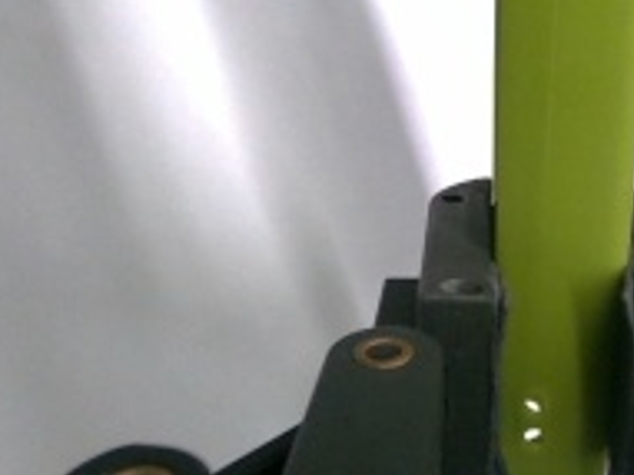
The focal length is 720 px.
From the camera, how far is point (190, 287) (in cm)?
15.1

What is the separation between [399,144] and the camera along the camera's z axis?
198mm

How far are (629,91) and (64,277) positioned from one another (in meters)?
0.104

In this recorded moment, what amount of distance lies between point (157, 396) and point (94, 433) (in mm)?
12

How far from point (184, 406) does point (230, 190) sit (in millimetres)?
46

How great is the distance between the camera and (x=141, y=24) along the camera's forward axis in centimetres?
16.5

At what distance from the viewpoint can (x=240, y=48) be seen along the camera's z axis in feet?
0.584

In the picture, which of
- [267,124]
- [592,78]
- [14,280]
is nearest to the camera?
[592,78]

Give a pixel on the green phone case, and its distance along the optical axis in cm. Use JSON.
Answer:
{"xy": [572, 121], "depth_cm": 7.1}

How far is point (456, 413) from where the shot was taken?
0.076 m

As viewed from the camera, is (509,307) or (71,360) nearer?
(509,307)

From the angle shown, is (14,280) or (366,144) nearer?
(14,280)

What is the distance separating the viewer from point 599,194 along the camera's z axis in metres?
0.074

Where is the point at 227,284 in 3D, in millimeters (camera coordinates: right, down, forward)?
(-17, 9, 155)

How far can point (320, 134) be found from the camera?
18.3 centimetres

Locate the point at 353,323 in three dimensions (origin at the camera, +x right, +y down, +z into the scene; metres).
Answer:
(0.009, 0.020, 0.169)

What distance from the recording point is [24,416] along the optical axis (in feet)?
0.420

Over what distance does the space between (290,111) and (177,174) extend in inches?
1.42
